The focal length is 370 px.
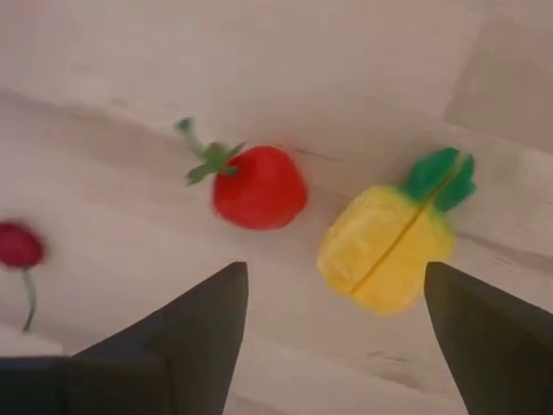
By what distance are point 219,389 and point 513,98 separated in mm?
167

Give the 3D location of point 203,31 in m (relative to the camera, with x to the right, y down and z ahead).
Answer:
(-0.033, -0.081, 0.175)

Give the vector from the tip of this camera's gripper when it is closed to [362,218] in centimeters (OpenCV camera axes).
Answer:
(1.5, -1.5, 3.8)

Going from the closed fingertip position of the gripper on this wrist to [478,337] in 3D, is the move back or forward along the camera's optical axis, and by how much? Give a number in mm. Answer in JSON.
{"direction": "back", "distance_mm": 32}

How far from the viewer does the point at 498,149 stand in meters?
0.164

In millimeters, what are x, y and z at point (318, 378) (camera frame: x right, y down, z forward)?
(24, 98, 210)

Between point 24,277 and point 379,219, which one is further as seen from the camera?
point 24,277

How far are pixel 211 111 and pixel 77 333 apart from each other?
158 mm

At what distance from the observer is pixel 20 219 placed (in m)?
0.217

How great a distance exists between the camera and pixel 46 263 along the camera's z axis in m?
0.222

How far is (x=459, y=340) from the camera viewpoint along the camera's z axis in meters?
0.084

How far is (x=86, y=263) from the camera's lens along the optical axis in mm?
217

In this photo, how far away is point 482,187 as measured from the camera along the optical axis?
0.169 metres

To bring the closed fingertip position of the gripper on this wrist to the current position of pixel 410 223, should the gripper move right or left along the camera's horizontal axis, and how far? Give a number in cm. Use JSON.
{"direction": "right", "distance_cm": 3.3}

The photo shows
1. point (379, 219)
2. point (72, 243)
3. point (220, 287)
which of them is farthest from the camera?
point (72, 243)

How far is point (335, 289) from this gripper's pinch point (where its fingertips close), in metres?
0.046

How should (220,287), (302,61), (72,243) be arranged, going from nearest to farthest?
(220,287), (302,61), (72,243)

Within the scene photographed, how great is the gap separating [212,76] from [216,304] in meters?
0.132

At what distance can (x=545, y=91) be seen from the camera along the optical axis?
15.5cm

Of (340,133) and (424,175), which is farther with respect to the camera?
(340,133)

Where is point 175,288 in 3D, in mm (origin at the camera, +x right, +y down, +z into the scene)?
(-55, 45, 211)

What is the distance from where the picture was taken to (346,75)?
16.9cm

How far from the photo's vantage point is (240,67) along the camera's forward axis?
176 mm

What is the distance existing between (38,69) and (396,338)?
9.04 inches

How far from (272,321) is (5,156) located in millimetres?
168

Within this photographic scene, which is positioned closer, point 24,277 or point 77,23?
point 77,23

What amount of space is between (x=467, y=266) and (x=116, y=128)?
0.621 ft
